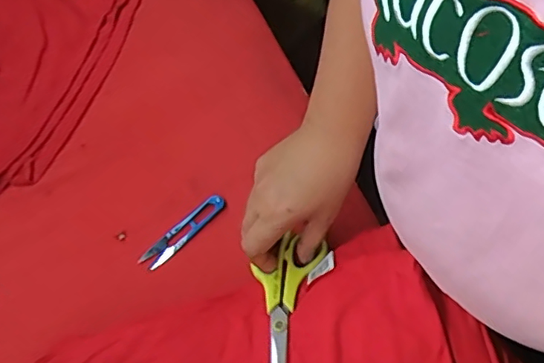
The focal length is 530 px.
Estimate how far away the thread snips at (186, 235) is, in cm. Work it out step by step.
Edge pixels: (148, 267), (223, 197)
Physical span ≈ 10.9 cm
Span in pixels = √((223 - 148)² + (267 - 197)²) = 103 px
Depth = focal length · physical span / span in pixels = 530 · 10.9 / 103 = 56.1 cm
